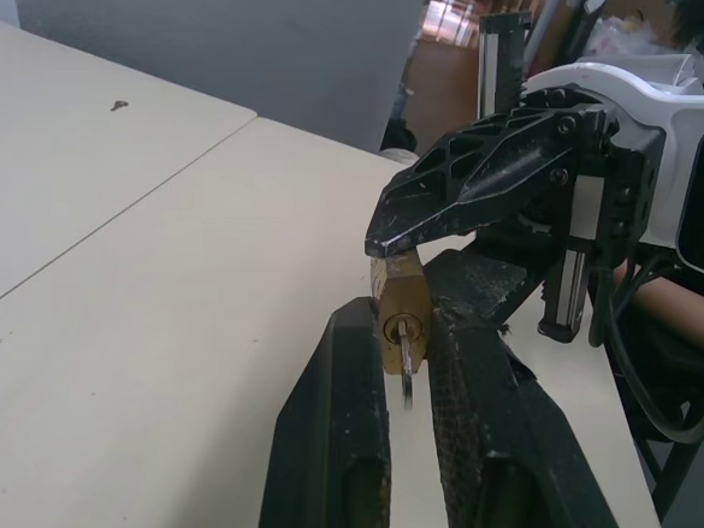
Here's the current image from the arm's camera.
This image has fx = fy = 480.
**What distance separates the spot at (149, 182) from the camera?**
39.1 centimeters.

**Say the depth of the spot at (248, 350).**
27.4 centimeters.

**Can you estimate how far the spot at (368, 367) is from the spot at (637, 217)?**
10.6 centimeters.

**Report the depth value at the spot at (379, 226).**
10.4 centimeters.

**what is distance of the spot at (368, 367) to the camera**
7.1 centimeters.

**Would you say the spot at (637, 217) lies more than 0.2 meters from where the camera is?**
No.

